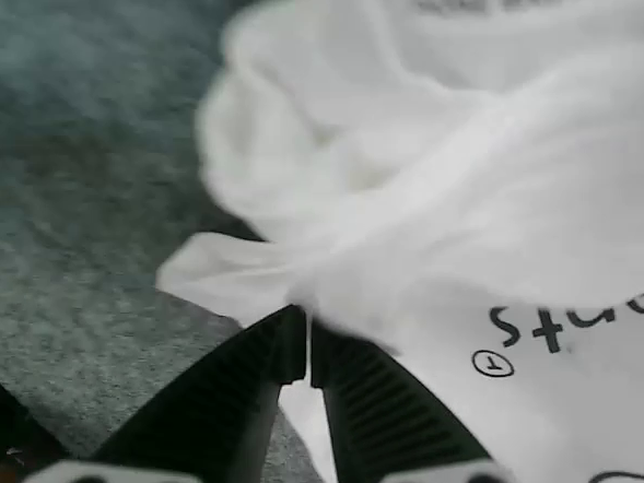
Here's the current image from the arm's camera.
I want to know how far the surface at (x=55, y=220) is from the camera.
=> From the look of it, the surface at (x=55, y=220) is 15.9 cm from the camera.
How far from the camera would you say the surface at (x=287, y=165) is?
=> From where the picture was taken, the surface at (x=287, y=165) is about 13.1 cm away.
Compare the depth of the surface at (x=3, y=306) and the surface at (x=244, y=214). Which is farther?
=> Of the surface at (x=3, y=306) and the surface at (x=244, y=214), the one with the larger depth is the surface at (x=3, y=306).
